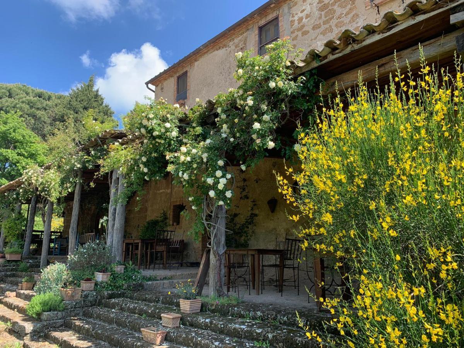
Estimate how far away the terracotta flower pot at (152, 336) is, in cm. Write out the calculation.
Edges: (140, 330), (165, 337)
Real span ≈ 30.8 cm
Span in pixels = √((165 − 140)² + (337 − 330)²) = 26 px
Focal length ≈ 350 px
Depth = focal length × real span / span in pixels = 350 × 30.8 / 26 = 414.6 cm
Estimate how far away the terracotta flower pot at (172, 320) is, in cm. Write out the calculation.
Edges: (160, 316), (181, 316)
Real span ≈ 27.1 cm
Span in pixels = 181 − 160 = 21 px
Depth = focal length × real span / span in pixels = 350 × 27.1 / 21 = 451.7 cm
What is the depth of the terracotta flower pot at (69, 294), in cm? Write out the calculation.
Edges: (60, 294), (81, 294)
Real span ≈ 36.8 cm
Span in pixels = 81 − 60 = 21 px
Depth = focal length × real span / span in pixels = 350 × 36.8 / 21 = 613.3 cm
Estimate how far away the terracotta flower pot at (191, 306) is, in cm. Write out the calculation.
Edges: (179, 304), (201, 304)
Real span ≈ 30.1 cm
Span in pixels = 201 − 179 = 22 px
Depth = focal length × real span / span in pixels = 350 × 30.1 / 22 = 478.9 cm
